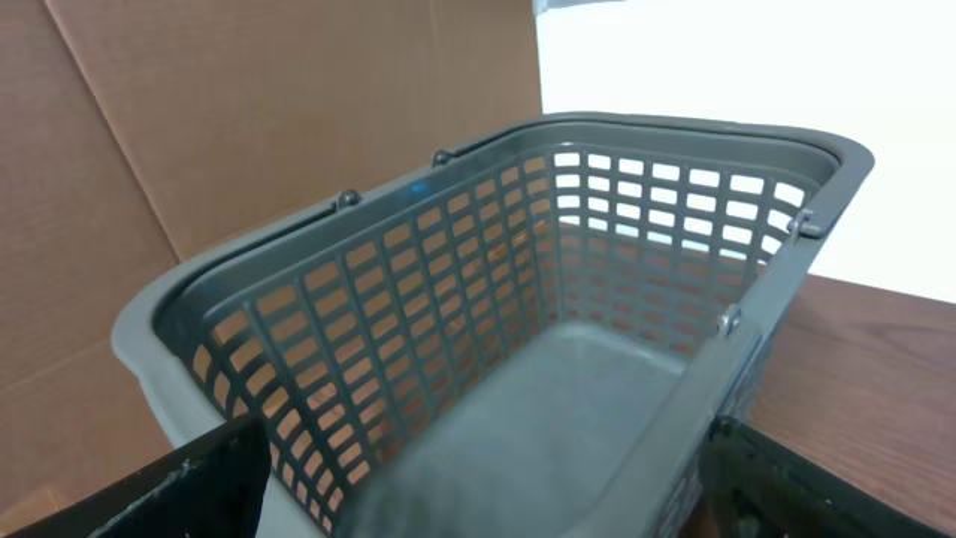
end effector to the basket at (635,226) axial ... 38.1 centimetres.
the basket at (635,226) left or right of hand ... Right.
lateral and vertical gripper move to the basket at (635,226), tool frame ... Right: 15.2 centimetres and down: 10.2 centimetres.
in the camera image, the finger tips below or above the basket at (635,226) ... Below.
